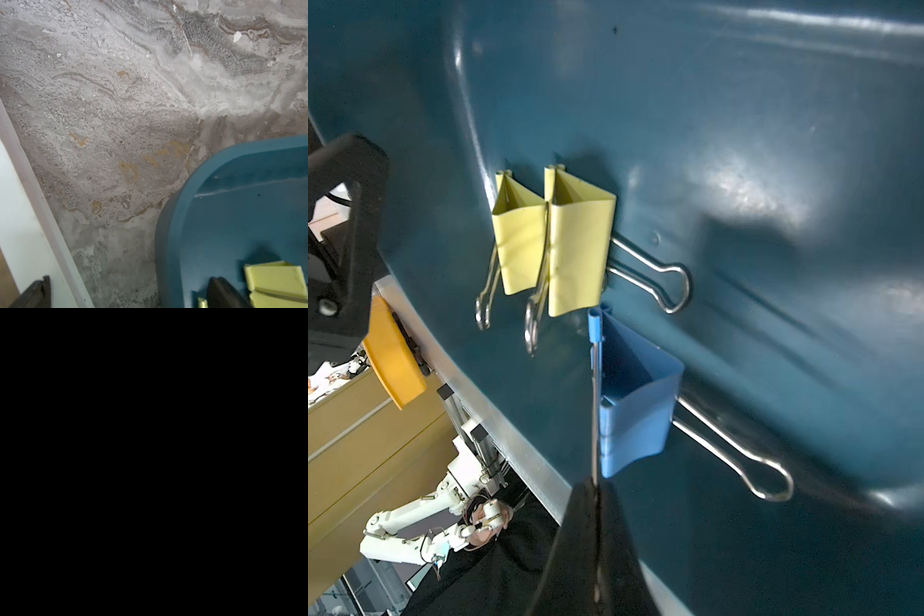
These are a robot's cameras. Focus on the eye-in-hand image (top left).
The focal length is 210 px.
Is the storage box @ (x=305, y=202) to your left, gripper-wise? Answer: No
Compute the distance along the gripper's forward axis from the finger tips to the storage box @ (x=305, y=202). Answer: 2.8 inches
